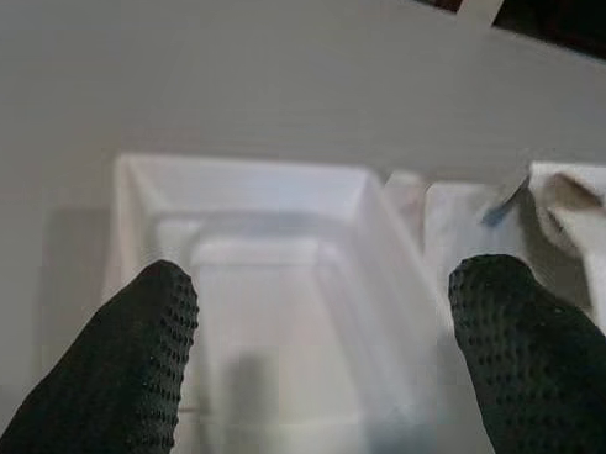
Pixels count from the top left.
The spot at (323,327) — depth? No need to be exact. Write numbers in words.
Eight inches
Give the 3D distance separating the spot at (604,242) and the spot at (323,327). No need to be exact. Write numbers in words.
Four inches
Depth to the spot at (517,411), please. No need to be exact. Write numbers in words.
Three inches
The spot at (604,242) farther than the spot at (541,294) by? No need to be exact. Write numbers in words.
Four inches
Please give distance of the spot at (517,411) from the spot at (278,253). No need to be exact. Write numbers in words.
Six inches
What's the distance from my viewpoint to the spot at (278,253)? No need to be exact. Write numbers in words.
Eight inches
